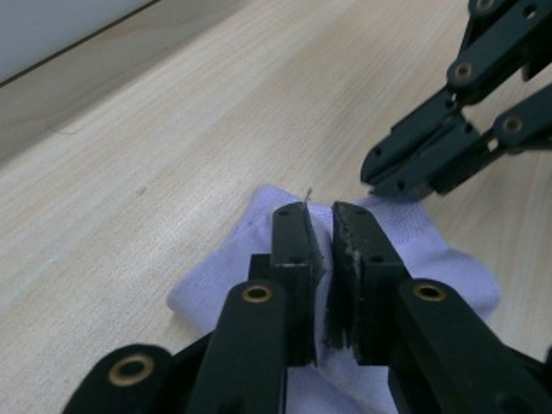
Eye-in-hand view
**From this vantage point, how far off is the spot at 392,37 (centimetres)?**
22.3 centimetres, roughly.

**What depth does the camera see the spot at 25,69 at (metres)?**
I'd estimate 0.157 metres.

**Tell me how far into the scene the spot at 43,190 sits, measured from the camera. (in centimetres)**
That's 13.9 centimetres.

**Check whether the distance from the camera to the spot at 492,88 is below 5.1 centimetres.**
nope

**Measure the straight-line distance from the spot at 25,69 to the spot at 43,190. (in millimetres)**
Looks like 57 millimetres.

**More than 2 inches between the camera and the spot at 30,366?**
yep

